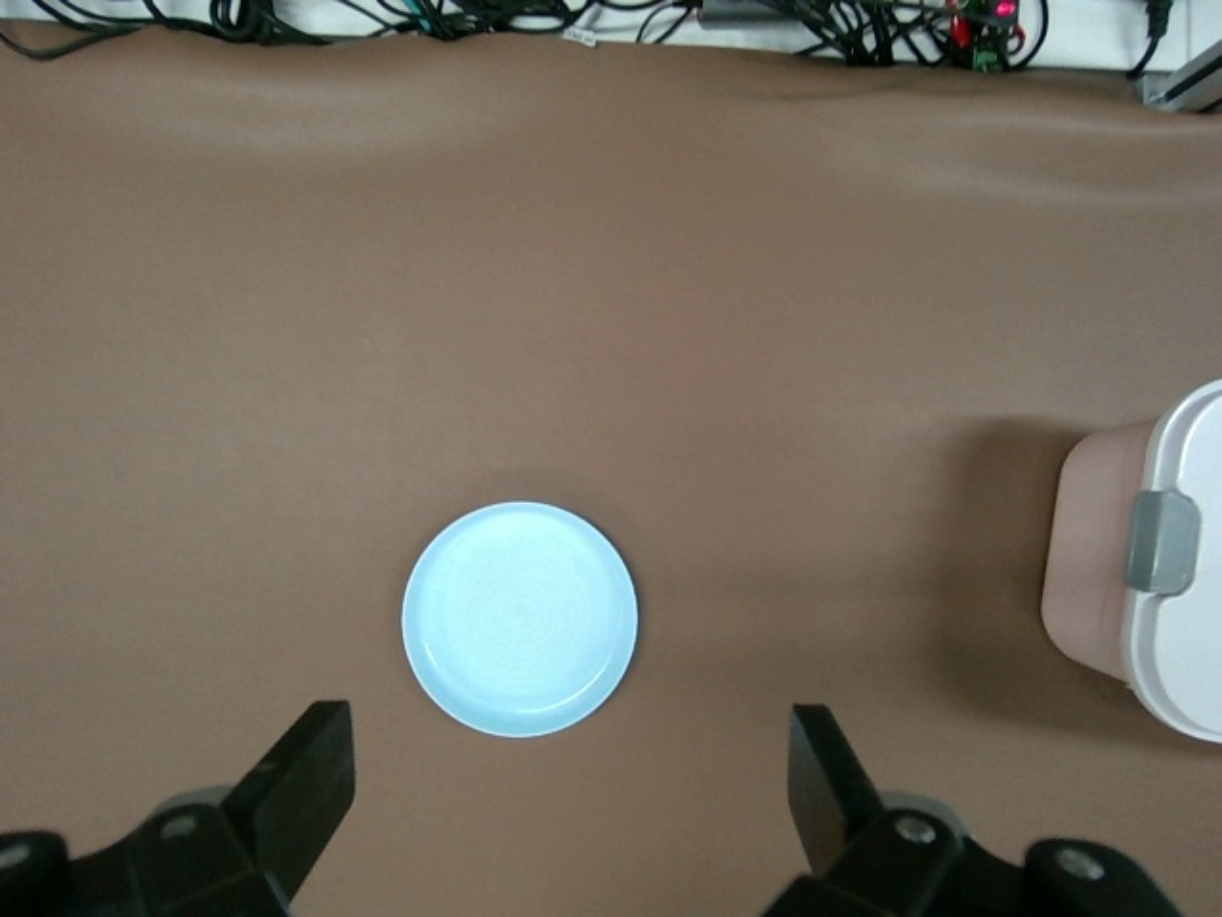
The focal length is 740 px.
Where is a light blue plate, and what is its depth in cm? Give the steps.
Pixel: (520, 600)
Endpoints: (403, 619), (636, 619)
Apparent span = 636 − 403 = 233 px
True span ≈ 18.5 cm
Depth = focal length × true span ÷ apparent span = 740 × 18.5 ÷ 233 = 58.8 cm
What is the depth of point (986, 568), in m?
0.62
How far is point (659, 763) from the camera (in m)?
0.60
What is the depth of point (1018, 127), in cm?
63.8
